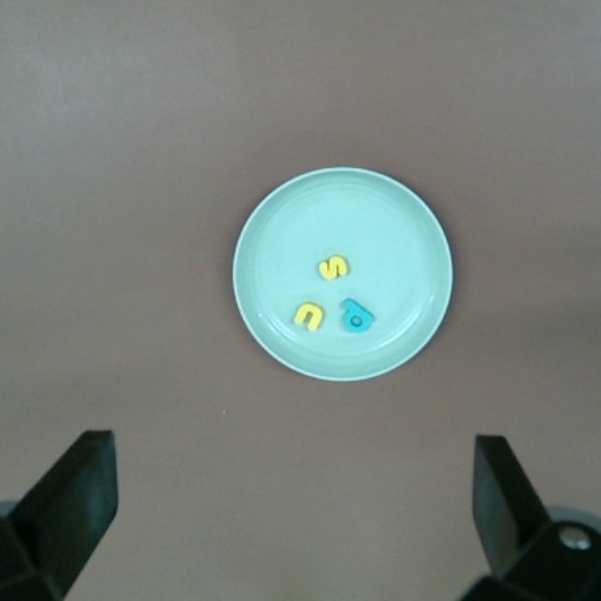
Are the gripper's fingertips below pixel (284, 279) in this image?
Yes.
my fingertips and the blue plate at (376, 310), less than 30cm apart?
No.
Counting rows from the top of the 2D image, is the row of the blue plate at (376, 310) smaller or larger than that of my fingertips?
Smaller.
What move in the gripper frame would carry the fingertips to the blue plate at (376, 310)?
4.9cm right, then 6.6cm down, then 40.5cm forward.
